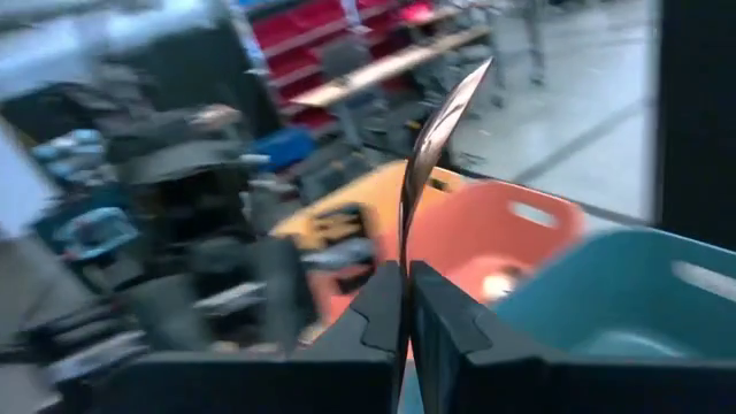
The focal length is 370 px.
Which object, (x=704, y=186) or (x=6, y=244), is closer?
(x=704, y=186)

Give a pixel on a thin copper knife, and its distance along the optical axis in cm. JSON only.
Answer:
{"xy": [434, 129], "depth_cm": 9.7}

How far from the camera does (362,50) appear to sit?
3.63m

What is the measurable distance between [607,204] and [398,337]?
2071mm

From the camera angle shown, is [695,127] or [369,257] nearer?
[369,257]

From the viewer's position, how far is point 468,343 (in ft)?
0.20

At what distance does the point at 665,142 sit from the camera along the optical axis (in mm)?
1246

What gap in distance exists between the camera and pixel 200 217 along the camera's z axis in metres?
0.21

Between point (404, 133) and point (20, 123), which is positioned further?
point (20, 123)

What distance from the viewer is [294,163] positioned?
2.99 metres

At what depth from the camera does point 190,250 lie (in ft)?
0.67

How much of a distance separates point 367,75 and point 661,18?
2336 mm

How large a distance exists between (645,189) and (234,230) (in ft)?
6.95

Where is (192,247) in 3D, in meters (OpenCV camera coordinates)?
(-0.097, 0.021, 0.205)

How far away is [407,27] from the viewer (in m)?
3.65

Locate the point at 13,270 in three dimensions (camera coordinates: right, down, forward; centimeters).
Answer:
(-372.4, 64.5, 387.1)

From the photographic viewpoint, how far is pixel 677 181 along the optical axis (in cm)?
125.4

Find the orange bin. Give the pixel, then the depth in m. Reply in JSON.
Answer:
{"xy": [489, 235], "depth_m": 0.525}

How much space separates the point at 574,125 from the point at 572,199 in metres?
0.91
